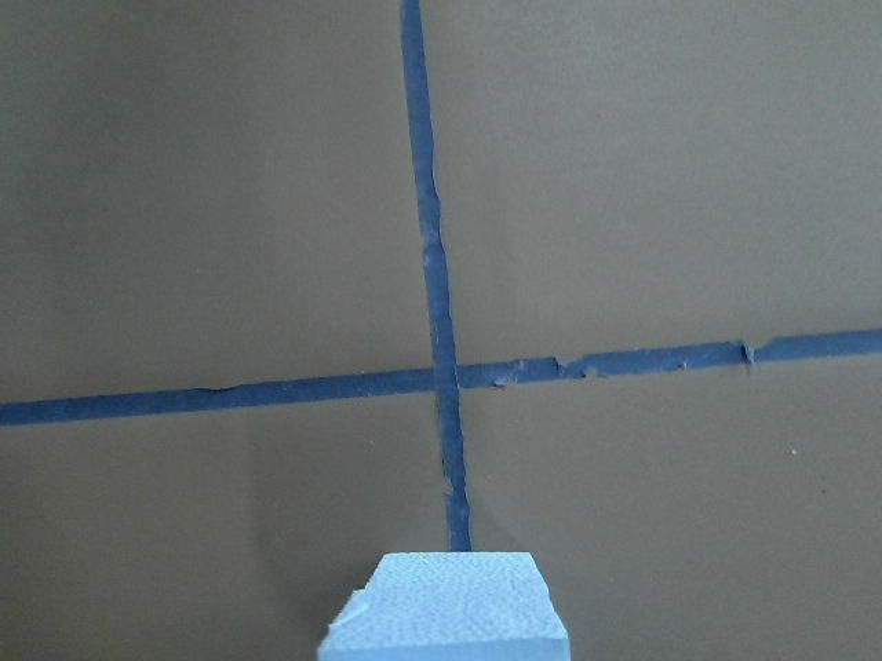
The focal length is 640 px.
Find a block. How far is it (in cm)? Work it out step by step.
Position in the image: (430, 606)
Endpoints: (345, 606), (551, 606)
Apparent size = 551 - 345 = 206 px
True size ≈ 6.2 cm
Depth = focal length * true size / apparent size = 640 * 6.2 / 206 = 19.3 cm
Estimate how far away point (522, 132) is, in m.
0.28
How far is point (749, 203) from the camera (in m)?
0.28
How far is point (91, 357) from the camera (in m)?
0.28
